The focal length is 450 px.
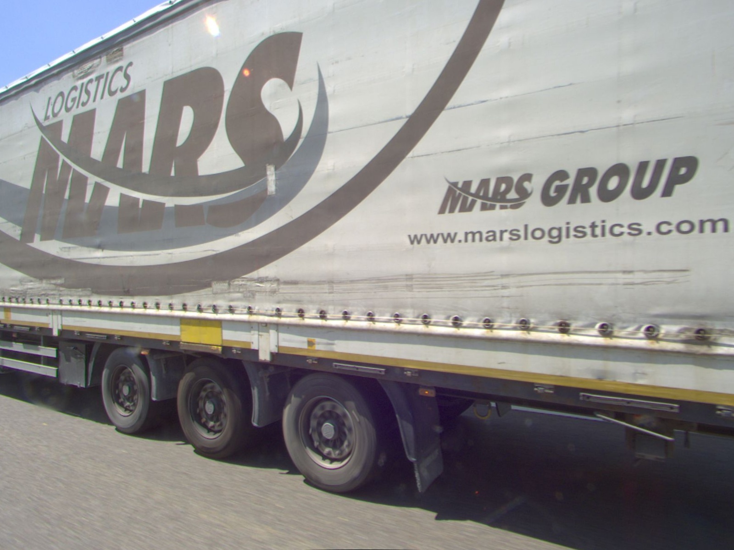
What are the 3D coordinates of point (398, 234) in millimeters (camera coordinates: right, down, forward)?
(201, -252, 2917)

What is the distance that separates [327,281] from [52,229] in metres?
4.01

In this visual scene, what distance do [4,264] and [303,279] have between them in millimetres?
5066

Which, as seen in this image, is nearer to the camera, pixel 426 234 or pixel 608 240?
pixel 608 240

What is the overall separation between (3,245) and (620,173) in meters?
7.05

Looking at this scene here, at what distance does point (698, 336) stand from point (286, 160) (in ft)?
8.90

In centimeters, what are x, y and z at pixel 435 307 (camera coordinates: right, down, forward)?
(42, 19, 276)

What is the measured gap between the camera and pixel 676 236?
2.16 meters

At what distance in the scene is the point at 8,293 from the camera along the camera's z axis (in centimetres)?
581

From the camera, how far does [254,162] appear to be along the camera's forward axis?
3.57 metres

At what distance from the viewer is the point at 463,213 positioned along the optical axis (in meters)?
2.69

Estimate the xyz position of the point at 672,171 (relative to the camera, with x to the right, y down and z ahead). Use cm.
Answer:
(145, -47, 217)

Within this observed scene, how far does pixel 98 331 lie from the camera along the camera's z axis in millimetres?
4775

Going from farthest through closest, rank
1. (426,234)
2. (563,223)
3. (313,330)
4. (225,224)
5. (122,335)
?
(122,335)
(225,224)
(313,330)
(426,234)
(563,223)

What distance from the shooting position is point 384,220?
296 cm

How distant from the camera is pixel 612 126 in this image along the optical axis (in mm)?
2305

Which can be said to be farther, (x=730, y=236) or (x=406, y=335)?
(x=406, y=335)

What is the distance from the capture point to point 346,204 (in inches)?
122

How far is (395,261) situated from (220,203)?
1.72 m

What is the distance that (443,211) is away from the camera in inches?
108

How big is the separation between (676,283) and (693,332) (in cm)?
23

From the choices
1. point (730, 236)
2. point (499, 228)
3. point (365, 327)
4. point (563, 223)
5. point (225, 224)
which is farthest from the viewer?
point (225, 224)

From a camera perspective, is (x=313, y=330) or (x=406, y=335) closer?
(x=406, y=335)
